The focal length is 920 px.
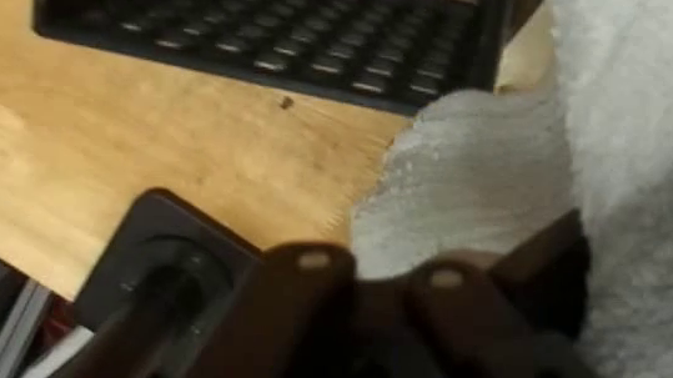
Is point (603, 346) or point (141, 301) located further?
point (141, 301)

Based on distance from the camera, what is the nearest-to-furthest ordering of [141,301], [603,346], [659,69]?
[603,346] < [659,69] < [141,301]

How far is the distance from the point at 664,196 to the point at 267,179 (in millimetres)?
313

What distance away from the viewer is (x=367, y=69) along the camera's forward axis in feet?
0.978

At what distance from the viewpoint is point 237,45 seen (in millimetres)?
304

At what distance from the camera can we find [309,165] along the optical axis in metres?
0.421

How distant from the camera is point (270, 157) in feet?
1.391

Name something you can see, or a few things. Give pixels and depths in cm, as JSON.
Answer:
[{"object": "small black plate", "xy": [162, 252], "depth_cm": 44.2}]

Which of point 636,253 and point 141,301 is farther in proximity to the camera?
point 141,301

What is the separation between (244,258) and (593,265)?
0.319m

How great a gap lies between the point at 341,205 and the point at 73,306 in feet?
0.472

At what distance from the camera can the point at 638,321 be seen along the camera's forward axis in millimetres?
104

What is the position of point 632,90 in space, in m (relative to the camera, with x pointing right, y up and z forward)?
(0.041, 0.014, 0.123)

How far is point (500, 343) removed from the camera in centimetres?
10.4

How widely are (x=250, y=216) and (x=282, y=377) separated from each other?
0.337m

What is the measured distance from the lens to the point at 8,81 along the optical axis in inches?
17.35

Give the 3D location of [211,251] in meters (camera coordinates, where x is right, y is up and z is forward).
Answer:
(-0.056, -0.028, 0.440)

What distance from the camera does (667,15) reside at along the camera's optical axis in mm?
120
